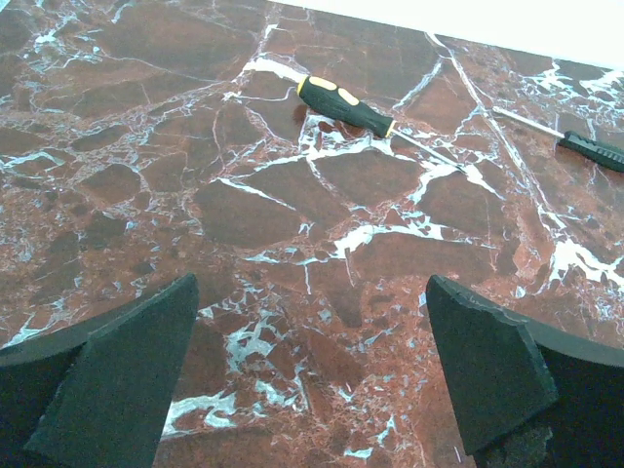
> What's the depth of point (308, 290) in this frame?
Around 23.9 cm.
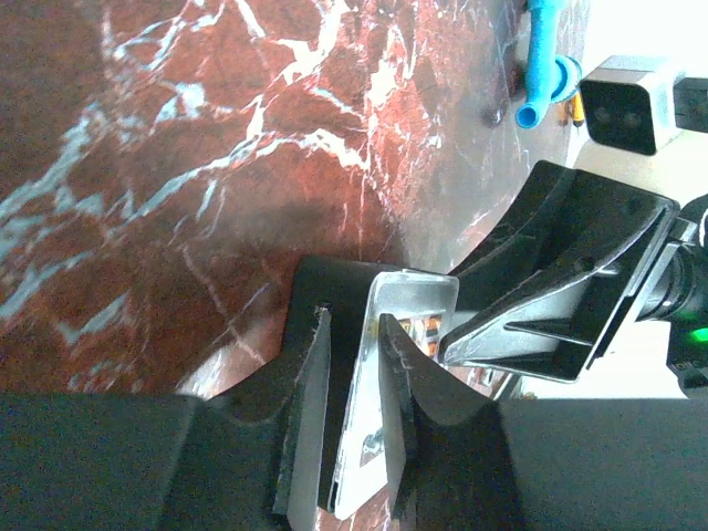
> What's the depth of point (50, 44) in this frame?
Around 8.3 cm.
